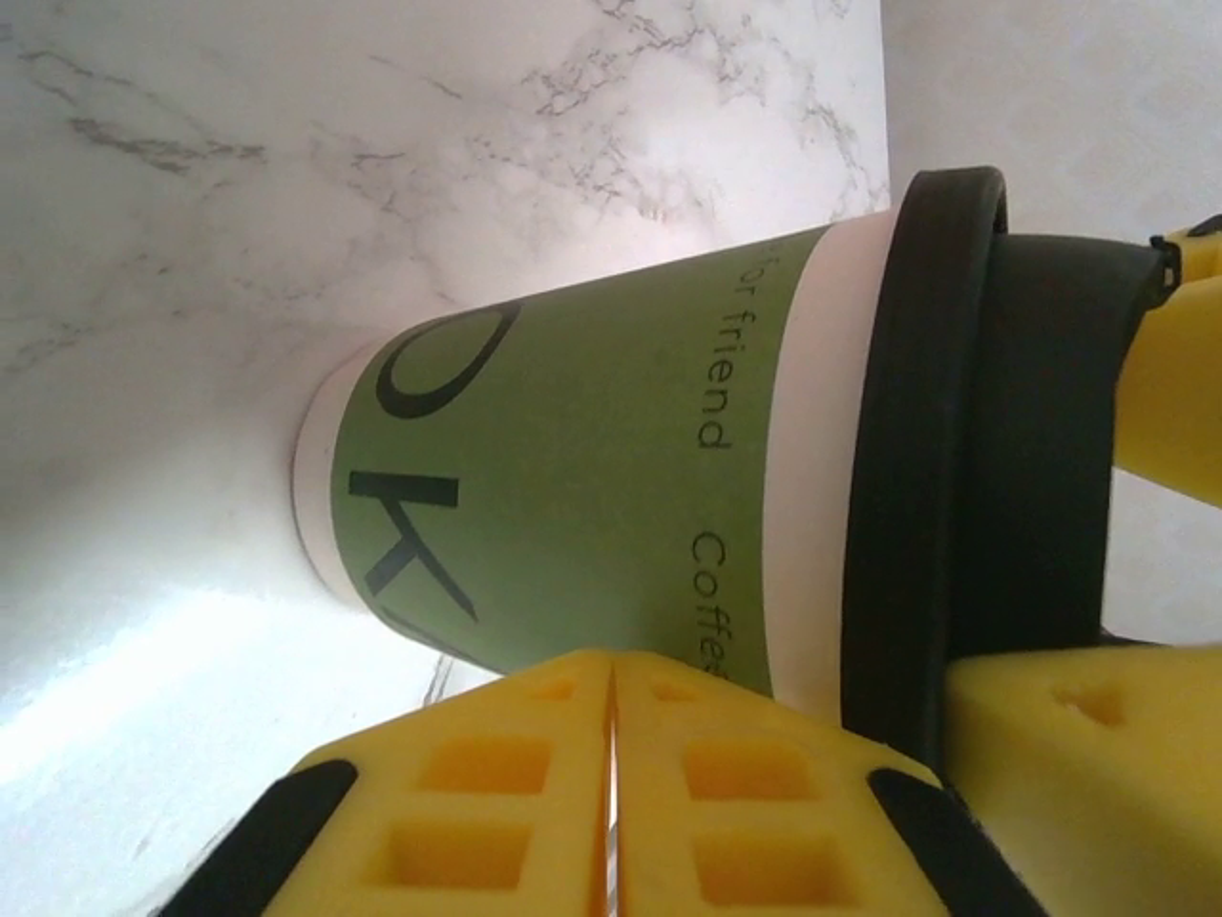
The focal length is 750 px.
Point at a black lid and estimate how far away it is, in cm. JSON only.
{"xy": [1003, 333], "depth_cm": 7.3}
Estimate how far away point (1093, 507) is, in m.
0.066
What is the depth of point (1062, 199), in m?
0.498
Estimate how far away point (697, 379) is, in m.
0.084
